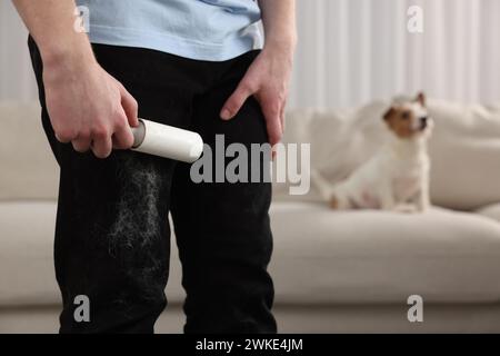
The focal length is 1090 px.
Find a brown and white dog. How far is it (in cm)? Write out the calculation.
Location: (390, 167)
Opposite edges: (355, 208), (430, 118)
Apparent size = sqrt((430 - 355)^2 + (208 - 118)^2) = 117 px
Real size: about 37.7 cm
Depth = focal length * real size / apparent size = 1090 * 37.7 / 117 = 351.2 cm
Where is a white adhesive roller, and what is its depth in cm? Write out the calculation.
Location: (167, 141)
Opposite edges: (132, 131), (202, 150)
Apparent size = sqrt((202 - 132)^2 + (150 - 131)^2) = 73 px
Real size: about 9.7 cm
Depth = focal length * real size / apparent size = 1090 * 9.7 / 73 = 144.8 cm
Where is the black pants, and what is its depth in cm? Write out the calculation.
Location: (145, 200)
Opposite edges: (151, 329), (160, 53)
Apparent size = sqrt((160 - 151)^2 + (329 - 53)^2) = 276 px
Real size: about 38.0 cm
Depth = focal length * real size / apparent size = 1090 * 38.0 / 276 = 150.1 cm
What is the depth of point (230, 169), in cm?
159.1
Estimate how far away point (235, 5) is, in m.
1.63
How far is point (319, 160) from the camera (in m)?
3.78
